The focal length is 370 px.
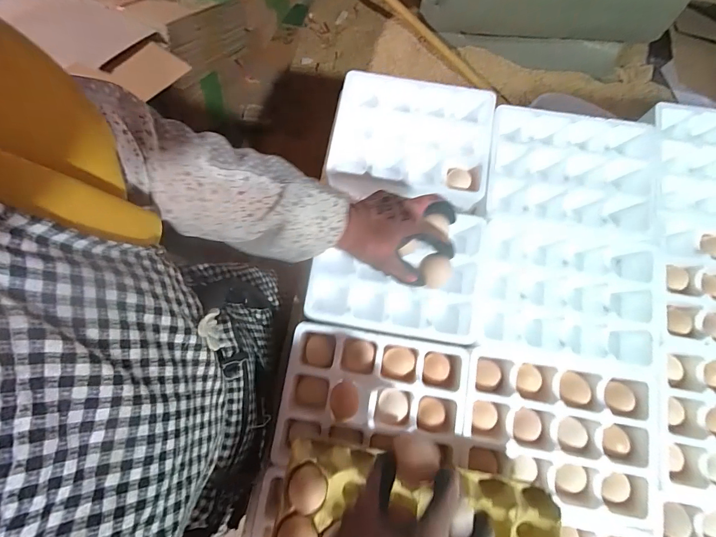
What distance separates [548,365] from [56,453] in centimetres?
52.0

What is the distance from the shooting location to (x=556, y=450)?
1.542ft

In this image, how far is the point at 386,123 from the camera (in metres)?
0.595

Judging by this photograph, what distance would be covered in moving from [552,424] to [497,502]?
0.151 m

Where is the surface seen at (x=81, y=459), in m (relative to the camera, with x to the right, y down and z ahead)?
(-0.137, 0.094, 0.181)

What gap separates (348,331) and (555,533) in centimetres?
31.6

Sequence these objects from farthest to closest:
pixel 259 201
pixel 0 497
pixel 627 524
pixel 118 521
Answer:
1. pixel 627 524
2. pixel 259 201
3. pixel 118 521
4. pixel 0 497

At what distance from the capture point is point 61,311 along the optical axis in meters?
0.186

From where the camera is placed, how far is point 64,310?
0.187m

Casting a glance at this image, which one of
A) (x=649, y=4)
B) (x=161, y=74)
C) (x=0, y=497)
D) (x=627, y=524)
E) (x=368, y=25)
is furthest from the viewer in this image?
(x=368, y=25)

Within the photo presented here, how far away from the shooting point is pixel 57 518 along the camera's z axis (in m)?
0.171

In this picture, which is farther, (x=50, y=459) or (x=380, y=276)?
(x=380, y=276)

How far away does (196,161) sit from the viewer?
0.324 m

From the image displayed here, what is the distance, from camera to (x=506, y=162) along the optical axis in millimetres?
610

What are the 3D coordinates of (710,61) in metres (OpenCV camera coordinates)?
(1.446, -0.849, 1.501)

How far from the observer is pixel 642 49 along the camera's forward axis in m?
1.420

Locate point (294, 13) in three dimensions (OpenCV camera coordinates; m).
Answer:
(-0.208, -0.832, 1.196)

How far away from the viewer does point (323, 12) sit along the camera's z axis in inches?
59.44

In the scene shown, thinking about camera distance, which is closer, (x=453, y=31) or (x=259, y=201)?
(x=259, y=201)

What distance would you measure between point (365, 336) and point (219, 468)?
0.228 metres

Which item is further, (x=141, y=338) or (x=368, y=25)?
(x=368, y=25)

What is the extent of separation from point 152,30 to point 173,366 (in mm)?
897

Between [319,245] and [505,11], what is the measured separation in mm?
1270
